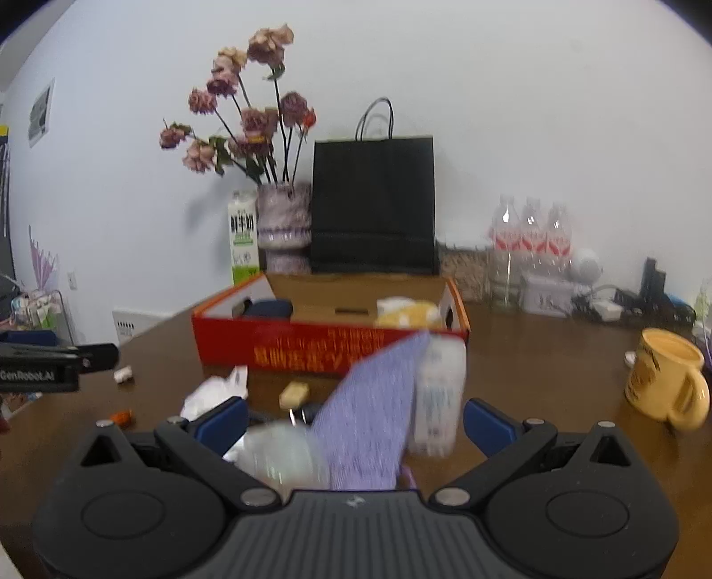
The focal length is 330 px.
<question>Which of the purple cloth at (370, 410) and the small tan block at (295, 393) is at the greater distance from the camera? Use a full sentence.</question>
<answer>Depth comparison of the purple cloth at (370, 410) and the small tan block at (295, 393): the farther is the small tan block.</answer>
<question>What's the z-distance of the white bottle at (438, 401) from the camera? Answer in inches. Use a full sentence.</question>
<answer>The range from the camera to the white bottle at (438, 401) is 9.3 in.</answer>
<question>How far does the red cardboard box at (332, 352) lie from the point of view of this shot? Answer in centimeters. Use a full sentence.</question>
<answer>From the lens, the red cardboard box at (332, 352) is about 35.8 cm away.</answer>
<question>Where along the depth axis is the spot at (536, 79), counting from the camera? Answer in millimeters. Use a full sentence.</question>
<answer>The distance from the camera to the spot at (536, 79) is 515 mm.</answer>
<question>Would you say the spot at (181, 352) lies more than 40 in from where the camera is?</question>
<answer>nope</answer>
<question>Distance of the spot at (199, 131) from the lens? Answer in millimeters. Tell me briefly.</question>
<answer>The spot at (199, 131) is at a depth of 771 mm.</answer>
